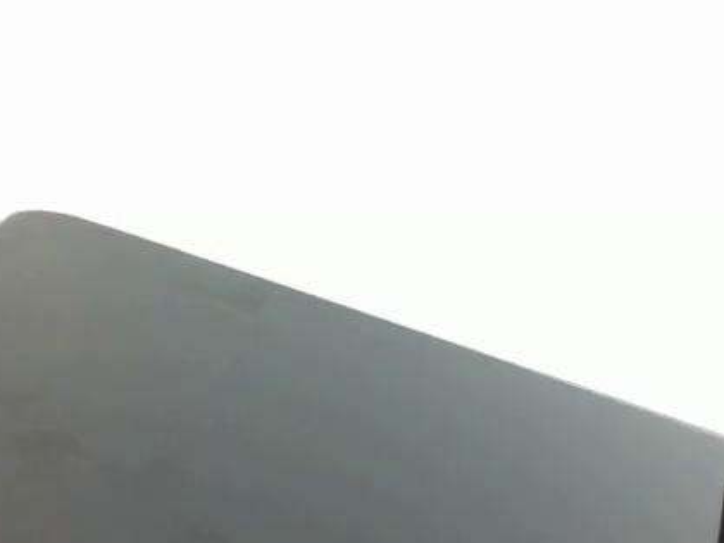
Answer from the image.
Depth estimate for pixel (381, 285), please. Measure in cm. 62.5 centimetres
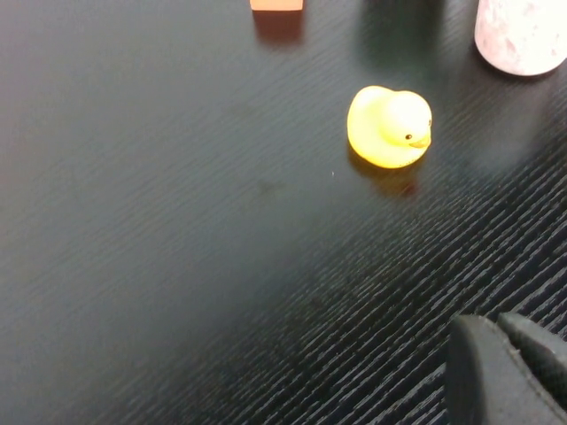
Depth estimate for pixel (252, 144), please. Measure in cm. 33.7 centimetres
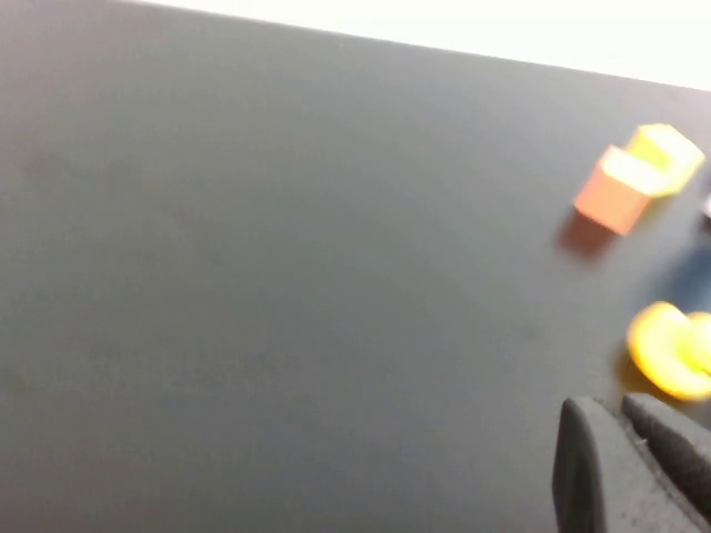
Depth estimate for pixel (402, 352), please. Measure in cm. 32.9 centimetres
